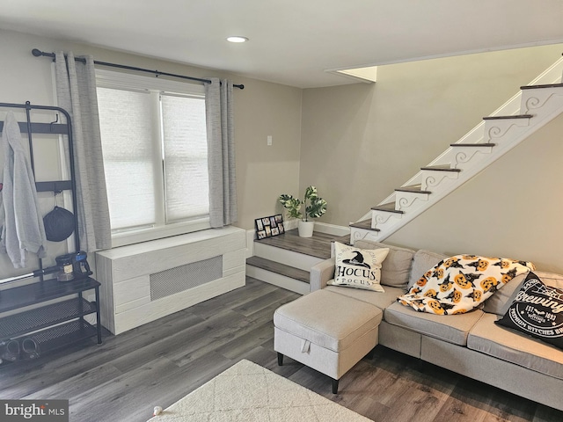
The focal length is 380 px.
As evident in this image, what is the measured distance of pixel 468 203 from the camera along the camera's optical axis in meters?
3.14

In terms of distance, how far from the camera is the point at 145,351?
298 centimetres

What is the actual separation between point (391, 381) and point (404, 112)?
3027mm

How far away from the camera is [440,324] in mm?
2570

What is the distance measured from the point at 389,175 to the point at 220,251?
224cm

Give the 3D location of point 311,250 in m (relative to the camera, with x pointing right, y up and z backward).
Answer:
(0.36, -0.46, -4.43)

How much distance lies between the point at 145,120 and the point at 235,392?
253cm

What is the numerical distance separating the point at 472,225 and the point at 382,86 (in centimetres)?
218

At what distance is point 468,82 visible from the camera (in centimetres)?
393

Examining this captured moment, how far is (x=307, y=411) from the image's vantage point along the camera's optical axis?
2.29 metres

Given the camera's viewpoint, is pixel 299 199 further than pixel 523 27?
Yes

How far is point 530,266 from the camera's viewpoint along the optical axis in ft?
9.16

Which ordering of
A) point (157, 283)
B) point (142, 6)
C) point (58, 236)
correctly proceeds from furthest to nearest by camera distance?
1. point (157, 283)
2. point (58, 236)
3. point (142, 6)

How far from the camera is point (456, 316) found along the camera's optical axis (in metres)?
2.65

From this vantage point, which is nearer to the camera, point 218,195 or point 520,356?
point 520,356

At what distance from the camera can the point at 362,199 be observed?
4.93 meters

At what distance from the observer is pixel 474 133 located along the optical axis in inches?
152

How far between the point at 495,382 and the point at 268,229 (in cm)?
313

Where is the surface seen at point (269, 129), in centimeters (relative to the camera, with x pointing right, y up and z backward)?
(-15, 106, -491)

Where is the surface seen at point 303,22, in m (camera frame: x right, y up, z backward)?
(0.14, 1.19, -2.39)

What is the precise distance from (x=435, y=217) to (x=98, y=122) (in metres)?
2.99

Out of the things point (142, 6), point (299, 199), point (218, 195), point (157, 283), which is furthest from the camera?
point (299, 199)

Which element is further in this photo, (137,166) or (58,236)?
(137,166)
